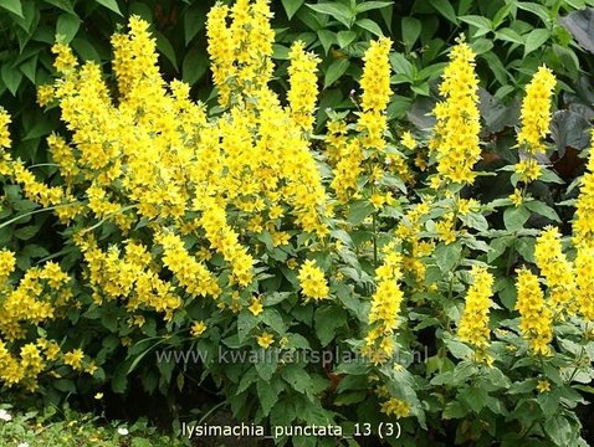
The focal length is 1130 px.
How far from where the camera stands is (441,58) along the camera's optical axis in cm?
550

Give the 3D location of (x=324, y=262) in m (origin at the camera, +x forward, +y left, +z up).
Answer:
(3.92, -0.10, -0.14)

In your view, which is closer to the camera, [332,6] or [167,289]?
[167,289]

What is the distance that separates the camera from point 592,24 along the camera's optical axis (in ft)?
17.2

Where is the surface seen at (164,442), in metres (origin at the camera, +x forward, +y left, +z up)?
(4.44, 0.52, -0.86)

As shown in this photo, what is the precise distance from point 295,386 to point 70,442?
101cm

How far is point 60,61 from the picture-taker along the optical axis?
4719mm

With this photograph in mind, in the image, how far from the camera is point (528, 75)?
17.1ft

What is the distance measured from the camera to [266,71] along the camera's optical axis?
4.48 m

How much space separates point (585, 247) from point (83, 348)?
212cm

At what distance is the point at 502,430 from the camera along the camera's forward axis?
4.21 m

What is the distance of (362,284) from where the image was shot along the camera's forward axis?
416 centimetres

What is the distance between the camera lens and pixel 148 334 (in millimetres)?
4434

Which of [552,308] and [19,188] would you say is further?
[19,188]

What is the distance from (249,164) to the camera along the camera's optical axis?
12.9 ft

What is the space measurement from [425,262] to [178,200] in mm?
943

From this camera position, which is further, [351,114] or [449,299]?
[351,114]

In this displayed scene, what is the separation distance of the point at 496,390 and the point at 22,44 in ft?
8.31

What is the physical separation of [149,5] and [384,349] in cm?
235

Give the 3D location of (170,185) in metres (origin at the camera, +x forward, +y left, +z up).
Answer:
(4.15, 0.46, 0.14)

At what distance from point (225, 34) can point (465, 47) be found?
0.99 meters
